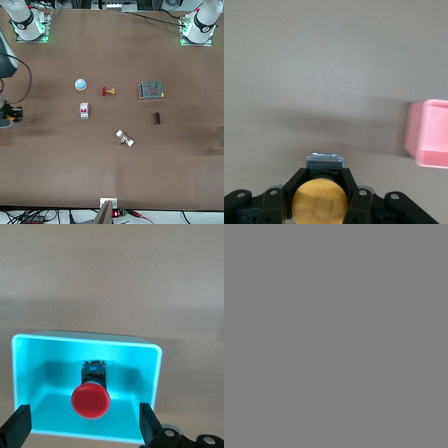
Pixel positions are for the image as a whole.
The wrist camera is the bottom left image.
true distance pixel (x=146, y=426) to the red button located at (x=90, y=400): 7 centimeters
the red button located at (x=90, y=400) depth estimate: 18 centimeters
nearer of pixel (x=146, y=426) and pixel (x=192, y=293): Pixel (x=146, y=426)
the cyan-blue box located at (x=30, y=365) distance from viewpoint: 20 centimeters
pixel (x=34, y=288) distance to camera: 23 centimeters
